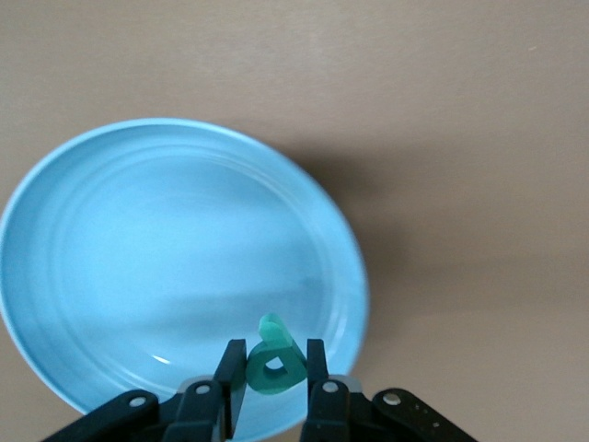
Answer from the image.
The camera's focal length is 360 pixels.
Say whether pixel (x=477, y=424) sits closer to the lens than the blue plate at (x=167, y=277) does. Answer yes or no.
No
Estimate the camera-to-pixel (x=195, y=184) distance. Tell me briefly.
Looking through the camera, pixel (x=195, y=184) is about 191 millimetres away.
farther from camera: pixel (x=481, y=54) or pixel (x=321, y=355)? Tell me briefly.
In this photo, of pixel (x=481, y=54) and pixel (x=321, y=355), the more distant one is pixel (x=481, y=54).
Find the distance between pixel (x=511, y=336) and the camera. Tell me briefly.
Pixel (x=511, y=336) appears at a camera distance of 222 millimetres.
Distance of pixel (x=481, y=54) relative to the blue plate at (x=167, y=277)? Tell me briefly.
The straight-line distance between the blue plate at (x=167, y=277) and pixel (x=481, y=54) is 206 millimetres.
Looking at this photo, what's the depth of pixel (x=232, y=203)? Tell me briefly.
Pixel (x=232, y=203) is at a depth of 194 millimetres.
